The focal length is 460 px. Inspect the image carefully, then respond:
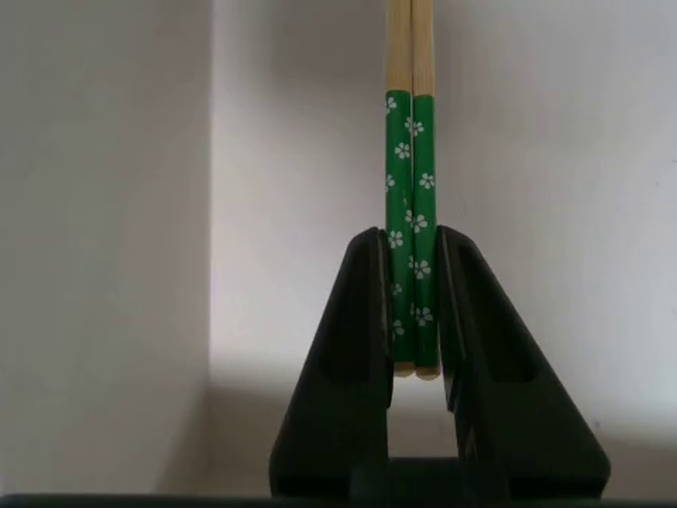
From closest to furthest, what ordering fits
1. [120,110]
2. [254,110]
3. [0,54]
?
[0,54], [120,110], [254,110]

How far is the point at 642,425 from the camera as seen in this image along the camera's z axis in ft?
0.804

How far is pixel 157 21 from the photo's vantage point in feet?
0.605

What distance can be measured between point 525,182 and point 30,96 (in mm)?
204

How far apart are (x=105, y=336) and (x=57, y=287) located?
33 mm

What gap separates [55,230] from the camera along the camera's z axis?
0.149m

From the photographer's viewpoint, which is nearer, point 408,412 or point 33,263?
point 33,263

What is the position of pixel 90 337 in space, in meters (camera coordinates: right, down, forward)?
(-0.087, 0.030, 0.171)

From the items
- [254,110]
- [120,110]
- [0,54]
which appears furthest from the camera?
[254,110]

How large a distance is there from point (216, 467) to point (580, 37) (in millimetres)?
313

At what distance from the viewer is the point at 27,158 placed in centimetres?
13.5

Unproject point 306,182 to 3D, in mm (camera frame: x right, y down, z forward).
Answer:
(-16, -37, 244)

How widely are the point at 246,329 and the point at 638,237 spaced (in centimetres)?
21.8

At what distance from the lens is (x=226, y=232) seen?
0.253 meters

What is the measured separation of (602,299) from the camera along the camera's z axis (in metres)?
0.237

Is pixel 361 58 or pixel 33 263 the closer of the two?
pixel 33 263

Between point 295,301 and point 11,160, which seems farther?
point 295,301

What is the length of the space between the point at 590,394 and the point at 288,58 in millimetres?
238

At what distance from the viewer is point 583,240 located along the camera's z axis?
0.233 metres

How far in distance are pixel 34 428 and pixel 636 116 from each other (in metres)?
0.275

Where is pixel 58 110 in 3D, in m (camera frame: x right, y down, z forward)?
(-0.082, -0.042, 0.143)

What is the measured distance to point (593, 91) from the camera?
213mm

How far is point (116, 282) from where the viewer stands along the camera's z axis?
18.2cm
